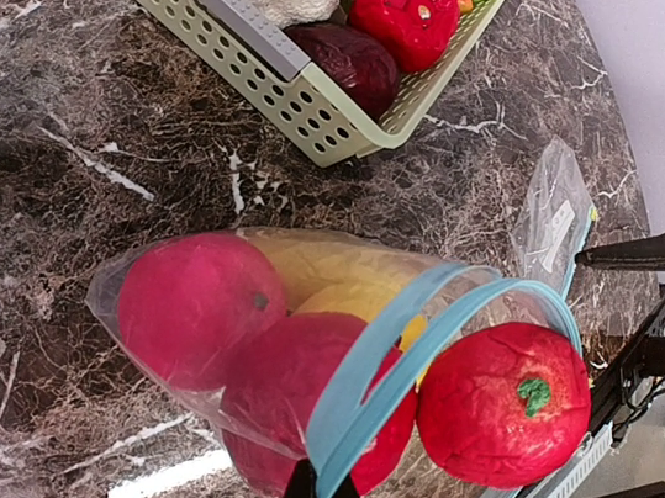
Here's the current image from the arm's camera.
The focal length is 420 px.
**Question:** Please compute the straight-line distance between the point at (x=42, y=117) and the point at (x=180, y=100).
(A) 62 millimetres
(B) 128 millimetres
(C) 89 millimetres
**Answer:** C

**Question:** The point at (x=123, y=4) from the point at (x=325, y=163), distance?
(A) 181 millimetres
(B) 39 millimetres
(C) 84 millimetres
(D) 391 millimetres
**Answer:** A

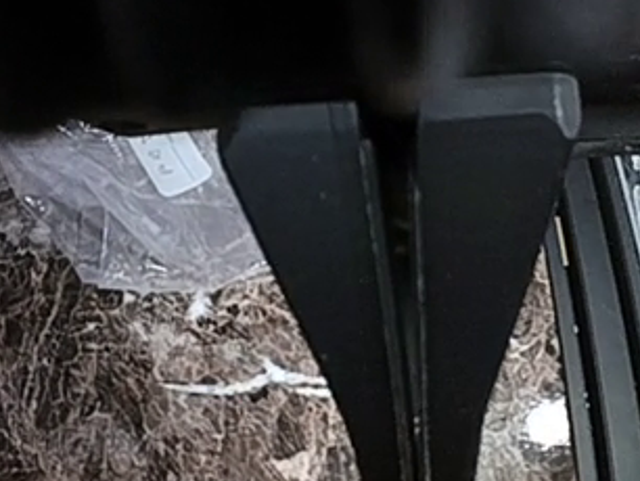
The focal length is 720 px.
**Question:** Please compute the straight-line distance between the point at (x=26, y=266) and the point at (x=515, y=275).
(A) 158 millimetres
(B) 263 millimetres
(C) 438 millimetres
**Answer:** B

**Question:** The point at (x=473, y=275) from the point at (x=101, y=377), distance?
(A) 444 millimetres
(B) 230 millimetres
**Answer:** B

